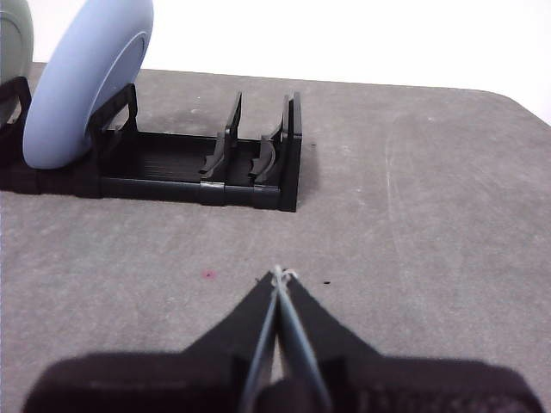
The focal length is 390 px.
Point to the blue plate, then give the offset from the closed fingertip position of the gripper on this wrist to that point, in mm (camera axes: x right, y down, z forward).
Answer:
(87, 82), offset (-148, -120, 163)

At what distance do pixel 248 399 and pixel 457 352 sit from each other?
216 mm

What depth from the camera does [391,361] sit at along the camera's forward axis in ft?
0.189

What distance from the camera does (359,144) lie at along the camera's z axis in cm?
50.6

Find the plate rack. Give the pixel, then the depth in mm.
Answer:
(207,172), 376 mm

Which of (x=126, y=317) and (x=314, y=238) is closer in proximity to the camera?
(x=126, y=317)

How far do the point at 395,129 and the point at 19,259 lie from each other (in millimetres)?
466

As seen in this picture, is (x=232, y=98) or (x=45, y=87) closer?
(x=45, y=87)

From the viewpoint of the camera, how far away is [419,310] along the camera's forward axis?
0.276 metres

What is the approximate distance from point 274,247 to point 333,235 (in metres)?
0.056

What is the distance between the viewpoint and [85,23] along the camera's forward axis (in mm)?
279

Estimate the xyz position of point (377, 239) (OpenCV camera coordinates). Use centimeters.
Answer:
(8.3, 3.0, 34.0)

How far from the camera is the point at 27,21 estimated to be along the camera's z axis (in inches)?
15.18

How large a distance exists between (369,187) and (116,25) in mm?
276

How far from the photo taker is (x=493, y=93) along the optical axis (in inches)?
28.59

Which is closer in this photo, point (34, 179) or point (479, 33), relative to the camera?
point (34, 179)

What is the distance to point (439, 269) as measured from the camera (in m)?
0.312

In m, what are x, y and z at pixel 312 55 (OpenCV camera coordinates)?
(0.053, -0.271, 0.702)

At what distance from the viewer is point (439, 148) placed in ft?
1.658
